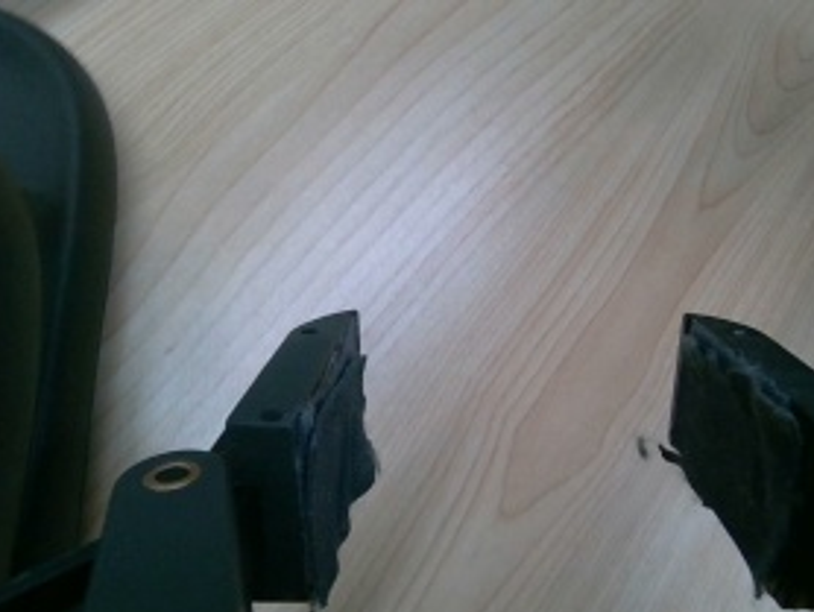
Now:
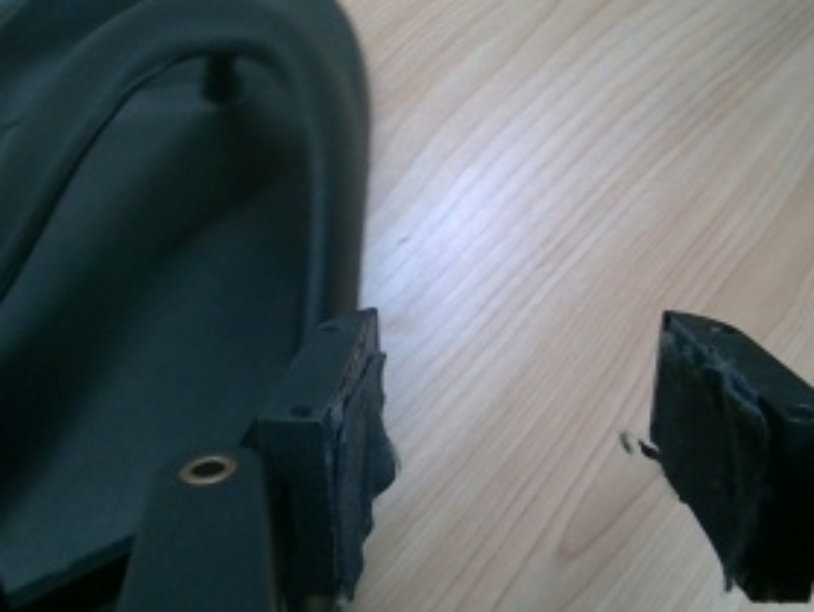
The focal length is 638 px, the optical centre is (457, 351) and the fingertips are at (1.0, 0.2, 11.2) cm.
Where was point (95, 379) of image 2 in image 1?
out of view
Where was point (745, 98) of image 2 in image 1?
[590, 132]
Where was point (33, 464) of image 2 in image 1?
out of view
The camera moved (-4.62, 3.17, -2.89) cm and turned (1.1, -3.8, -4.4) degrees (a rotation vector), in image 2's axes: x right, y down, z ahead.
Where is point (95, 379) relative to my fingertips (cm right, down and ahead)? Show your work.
Same point in image 1: out of view, so can't triangulate
Estimated depth ~ 16.2 cm
Right of the camera = (x - centre x) * depth / focal length = (95 - 457) * 16.2 / 638 = -9.2 cm
Down from the camera = (y - centre y) * depth / focal length = (379 - 351) * 16.2 / 638 = 0.7 cm
From the fingertips = (right, down, depth) - fingertips = (-9.2, 0.7, 16.2) - (1.0, 0.2, 11.2) = (-10.2, 0.5, 5.0) cm
Between the fingers? no
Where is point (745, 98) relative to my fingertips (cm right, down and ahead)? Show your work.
Same point in image 1: (590, 132)
Lens distortion: small
With the camera's turn undone = (590, 132) rotated by (-1.1, 3.8, 4.4) degrees = (650, 155)
Shift in x = 650 - 745 = -95 px
Pixels from centre = 650 - 457 = 193 px
Depth = (focal length * move right - pixels from centre * move ahead) / shift = (638 * (-4.62) - 193 * (-2.89)) / (-95) = (-2947.56 - (-557.77)) / (-95) = -2389.79 / (-95) = 25.2 cm
Right of the camera ~ 11.5 cm
Down from the camera ~ -10.1 cm
From the fingertips = (right, down, depth) - fingertips = (11.5, -10.1, 25.2) - (1.0, 0.2, 11.2) = (10.5, -10.3, 14.0) cm
Between the fingers? no
